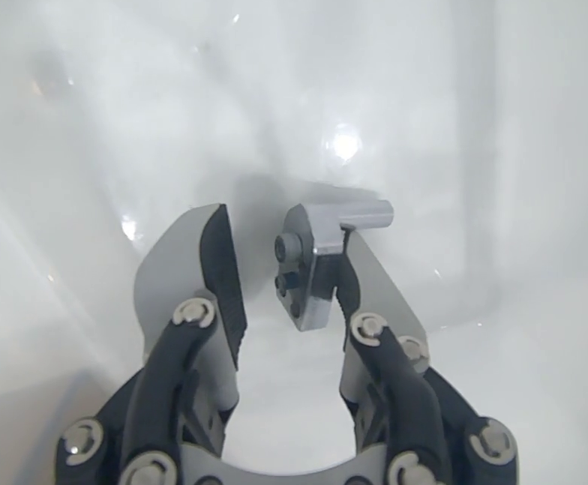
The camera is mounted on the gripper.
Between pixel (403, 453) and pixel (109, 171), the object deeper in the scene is pixel (109, 171).
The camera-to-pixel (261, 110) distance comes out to 0.115 m.
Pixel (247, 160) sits 0.121 m from the camera.
